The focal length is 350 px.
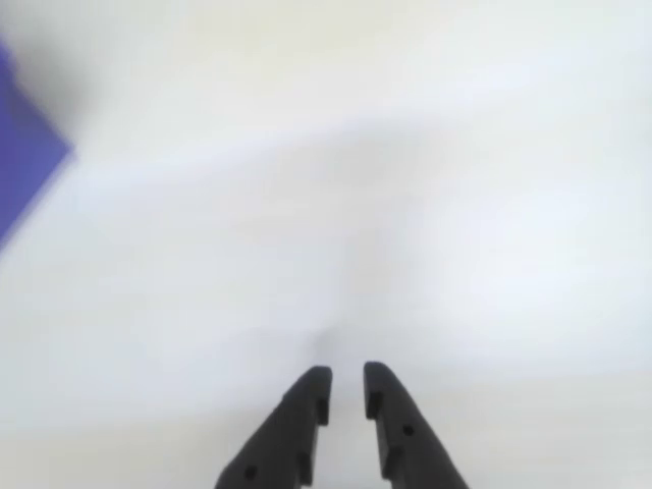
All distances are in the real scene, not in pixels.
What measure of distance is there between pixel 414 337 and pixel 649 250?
9.7 centimetres

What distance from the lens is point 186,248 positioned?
0.176m

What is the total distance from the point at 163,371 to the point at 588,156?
20.8 cm

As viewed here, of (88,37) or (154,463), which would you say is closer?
(154,463)

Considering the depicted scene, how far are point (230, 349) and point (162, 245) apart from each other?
0.065 meters

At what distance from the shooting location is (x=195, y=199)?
182mm

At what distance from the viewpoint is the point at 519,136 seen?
0.511 ft

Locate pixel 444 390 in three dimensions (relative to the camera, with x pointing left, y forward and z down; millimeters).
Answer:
(-57, 138, 48)

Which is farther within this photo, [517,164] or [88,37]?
[88,37]

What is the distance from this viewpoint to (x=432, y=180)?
15.8 cm

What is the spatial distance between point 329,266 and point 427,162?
0.213 ft

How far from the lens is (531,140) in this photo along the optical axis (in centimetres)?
15.4

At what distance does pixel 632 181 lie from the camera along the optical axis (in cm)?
14.3

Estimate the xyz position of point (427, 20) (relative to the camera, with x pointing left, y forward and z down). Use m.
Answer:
(-0.066, 0.180, -0.125)

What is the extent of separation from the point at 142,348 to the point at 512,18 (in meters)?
0.239

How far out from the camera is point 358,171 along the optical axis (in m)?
0.166

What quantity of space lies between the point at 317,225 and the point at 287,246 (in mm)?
17

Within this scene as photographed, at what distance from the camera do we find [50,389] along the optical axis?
174 millimetres

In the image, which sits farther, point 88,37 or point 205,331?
point 88,37

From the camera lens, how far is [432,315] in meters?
0.144

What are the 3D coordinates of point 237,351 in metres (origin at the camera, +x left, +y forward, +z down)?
(0.027, 0.158, 0.038)
